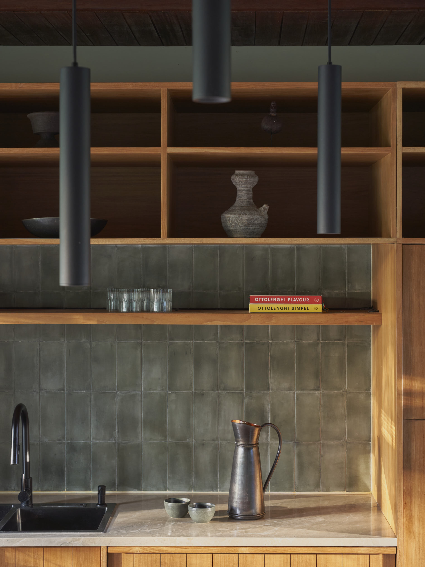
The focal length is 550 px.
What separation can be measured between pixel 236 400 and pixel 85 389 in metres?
0.68

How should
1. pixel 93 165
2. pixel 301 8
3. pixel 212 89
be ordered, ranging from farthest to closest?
pixel 93 165 → pixel 301 8 → pixel 212 89

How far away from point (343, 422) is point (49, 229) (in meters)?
1.51

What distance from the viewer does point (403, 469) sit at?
2.01 m

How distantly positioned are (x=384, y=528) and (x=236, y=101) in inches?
69.4

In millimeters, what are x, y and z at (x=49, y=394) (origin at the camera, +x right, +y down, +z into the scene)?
(-735, 497, 2457)

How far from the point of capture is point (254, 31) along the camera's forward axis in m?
2.18

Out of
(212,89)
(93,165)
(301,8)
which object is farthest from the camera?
(93,165)

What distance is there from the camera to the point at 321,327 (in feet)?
8.04

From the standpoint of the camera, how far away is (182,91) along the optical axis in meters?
2.10

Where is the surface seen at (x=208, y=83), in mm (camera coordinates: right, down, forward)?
(-5, -257, 702)

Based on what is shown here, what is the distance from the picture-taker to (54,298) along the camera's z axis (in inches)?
97.6

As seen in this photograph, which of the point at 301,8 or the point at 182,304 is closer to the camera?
the point at 301,8

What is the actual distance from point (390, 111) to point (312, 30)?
18.2 inches

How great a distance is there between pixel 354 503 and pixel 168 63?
2082 mm

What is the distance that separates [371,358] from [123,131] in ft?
4.91

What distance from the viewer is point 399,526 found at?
199 cm

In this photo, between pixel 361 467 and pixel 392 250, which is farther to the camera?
pixel 361 467

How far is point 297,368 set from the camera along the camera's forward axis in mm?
2447

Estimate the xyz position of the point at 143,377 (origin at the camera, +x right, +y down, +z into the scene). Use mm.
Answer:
(-312, 425, 2457)

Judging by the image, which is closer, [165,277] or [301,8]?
[301,8]

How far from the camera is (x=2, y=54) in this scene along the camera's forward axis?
8.10 feet

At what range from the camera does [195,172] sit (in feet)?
8.00
